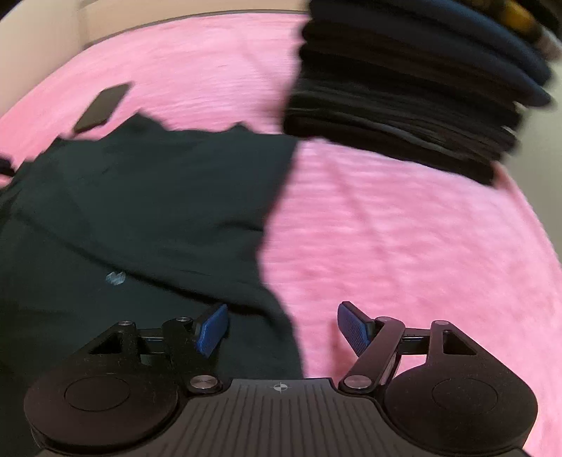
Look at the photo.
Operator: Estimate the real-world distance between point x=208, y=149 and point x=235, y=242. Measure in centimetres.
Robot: 10.9 centimetres
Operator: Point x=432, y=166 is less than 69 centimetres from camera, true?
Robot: Yes
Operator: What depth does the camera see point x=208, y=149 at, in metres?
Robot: 0.245 metres
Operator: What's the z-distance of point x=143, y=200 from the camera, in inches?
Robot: 8.5 inches
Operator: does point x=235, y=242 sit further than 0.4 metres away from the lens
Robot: No
